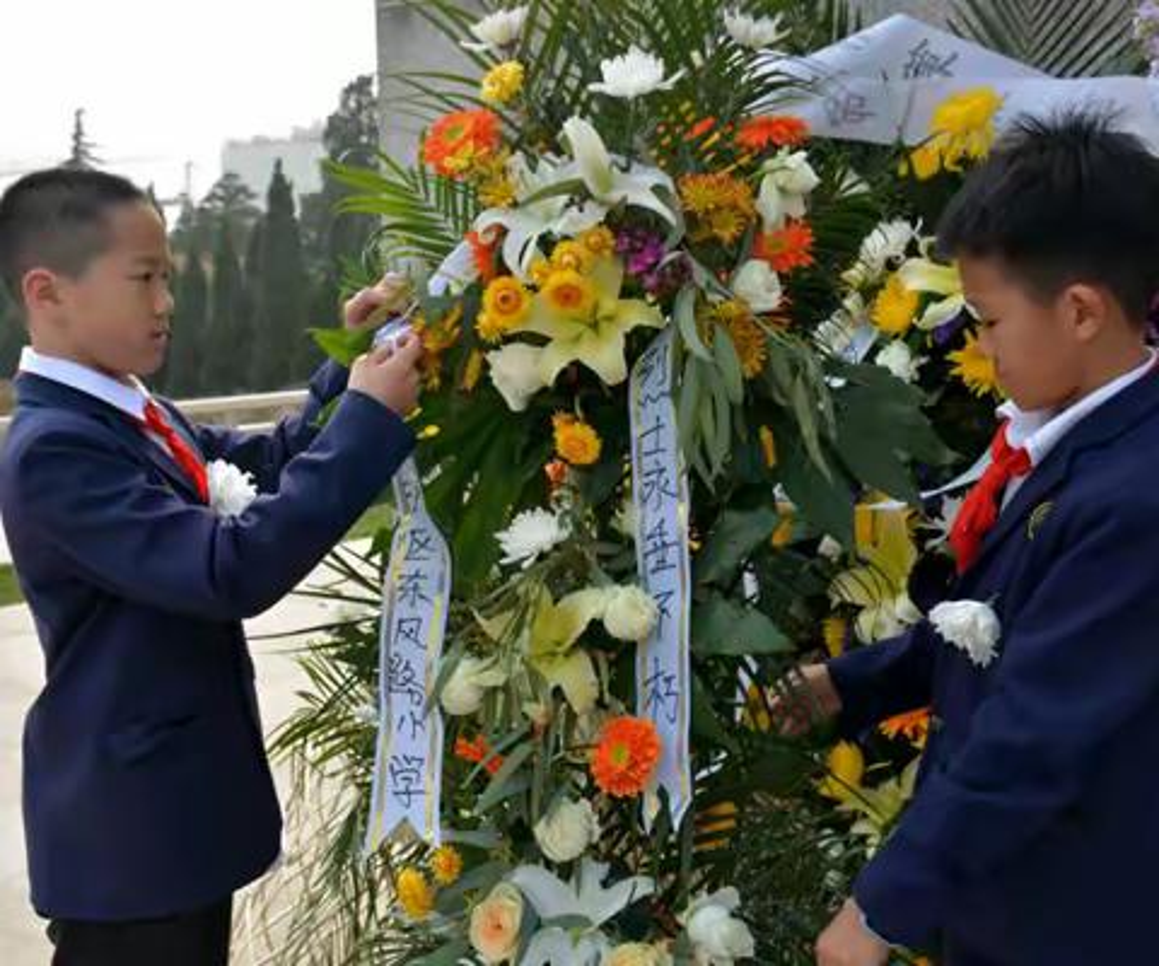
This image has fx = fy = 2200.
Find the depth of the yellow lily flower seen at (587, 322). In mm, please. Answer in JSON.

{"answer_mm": 2123}

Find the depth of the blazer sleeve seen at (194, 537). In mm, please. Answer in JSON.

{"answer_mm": 2321}

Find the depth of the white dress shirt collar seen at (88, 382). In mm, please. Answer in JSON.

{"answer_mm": 2436}

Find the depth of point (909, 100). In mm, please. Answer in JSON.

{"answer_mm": 2674}

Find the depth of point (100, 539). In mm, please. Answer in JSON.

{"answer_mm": 2334}

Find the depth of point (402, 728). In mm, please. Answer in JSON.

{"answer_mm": 2223}

